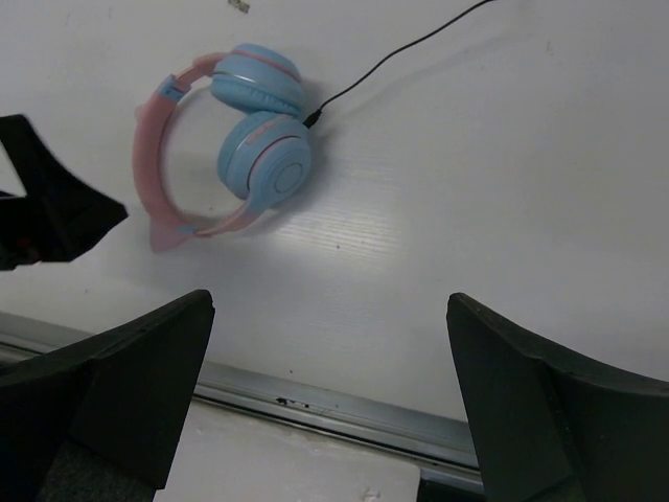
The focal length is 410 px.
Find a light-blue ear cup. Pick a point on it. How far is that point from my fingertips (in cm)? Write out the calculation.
Where the fingertips would meet: pixel (327, 300), depth ≈ 14.9 cm
Light-blue ear cup: pixel (254, 78), depth ≈ 34.8 cm
Forward = object depth - fingertip depth = 34.8 - 14.9 = 19.9 cm
Right of the fingertips ≈ -7.0 cm
Down from the fingertips ≈ -16.3 cm
Total distance = √(forward² + right² + down²) = √(19.9² + (-7.0)² + (-16.3)²) = 26.7 cm
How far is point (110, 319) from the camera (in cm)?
46.0
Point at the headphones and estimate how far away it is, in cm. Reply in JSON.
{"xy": [266, 152], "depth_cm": 34.3}
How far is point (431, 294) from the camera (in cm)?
37.2
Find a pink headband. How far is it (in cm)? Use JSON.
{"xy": [170, 225], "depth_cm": 43.5}
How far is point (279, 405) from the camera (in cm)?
40.2
